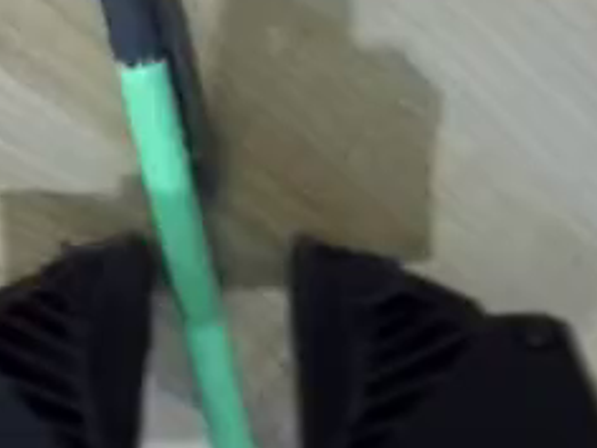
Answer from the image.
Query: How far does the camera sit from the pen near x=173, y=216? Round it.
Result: The scene depth at the pen near x=173, y=216 is 19 cm.
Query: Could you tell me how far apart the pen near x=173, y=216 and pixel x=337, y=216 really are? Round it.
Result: distance from the pen near x=173, y=216 to pixel x=337, y=216 is roughly 4 cm
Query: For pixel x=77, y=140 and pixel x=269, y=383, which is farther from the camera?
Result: Comparing pixel x=77, y=140 with pixel x=269, y=383, the object at greater depth is pixel x=269, y=383.
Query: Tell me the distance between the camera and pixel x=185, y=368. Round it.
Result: The distance between the lens and pixel x=185, y=368 is 22 cm.
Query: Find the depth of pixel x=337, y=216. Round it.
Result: In camera coordinates, pixel x=337, y=216 has a depth of 21 cm.
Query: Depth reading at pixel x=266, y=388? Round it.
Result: Judging by eye, pixel x=266, y=388 is 22 cm from the camera.
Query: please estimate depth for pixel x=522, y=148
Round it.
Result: Seen from the camera, pixel x=522, y=148 lies at a depth of 20 cm.
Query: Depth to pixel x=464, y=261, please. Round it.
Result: From the lens, pixel x=464, y=261 is about 21 cm away.
